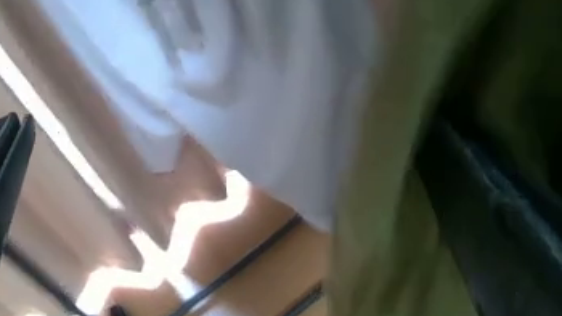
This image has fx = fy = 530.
Input: What's the depth of the spot at pixel column 222, row 286 in this frame?
Output: ~119.3 centimeters
Input: With the spot at pixel column 57, row 63 as zero, what's the depth of the spot at pixel column 87, row 158?
Output: ~13.9 centimeters
Input: State how much farther from the camera the spot at pixel column 238, row 313 is than the spot at pixel column 63, row 209.
Output: ~18.3 centimeters
Input: I'd like the distance from the camera to the spot at pixel column 77, row 101.
Output: ~85.5 centimeters
Input: I'd like the distance from the camera to the spot at pixel column 111, row 174.
Output: ~99.2 centimeters
